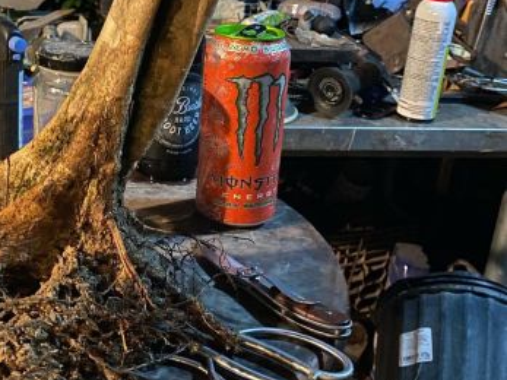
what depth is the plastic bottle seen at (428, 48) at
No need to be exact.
Close to 1.14 m.
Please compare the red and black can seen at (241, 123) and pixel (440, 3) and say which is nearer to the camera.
The red and black can seen at (241, 123) is closest.
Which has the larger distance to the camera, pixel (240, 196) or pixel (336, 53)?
The farther one is pixel (336, 53).
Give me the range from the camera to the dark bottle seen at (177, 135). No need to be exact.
Its depth is about 0.97 m.
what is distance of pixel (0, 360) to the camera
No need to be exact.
I'd say 0.69 m.
